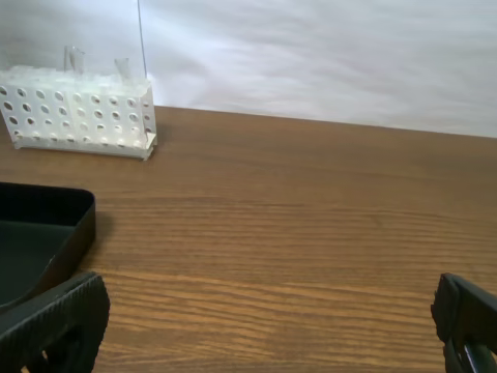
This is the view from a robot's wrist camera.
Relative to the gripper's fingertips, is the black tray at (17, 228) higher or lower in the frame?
Higher.

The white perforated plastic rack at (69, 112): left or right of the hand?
Left!

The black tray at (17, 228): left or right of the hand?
Left!

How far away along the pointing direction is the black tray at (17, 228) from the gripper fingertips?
Approximately 7.7 inches.

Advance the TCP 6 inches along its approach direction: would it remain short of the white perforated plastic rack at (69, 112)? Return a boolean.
True

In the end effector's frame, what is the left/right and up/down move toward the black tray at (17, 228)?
Left 10.0 inches, then down 4.6 inches.

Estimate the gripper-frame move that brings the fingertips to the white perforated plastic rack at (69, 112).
Left 10.2 inches, then down 1.7 inches, then forward 13.5 inches.

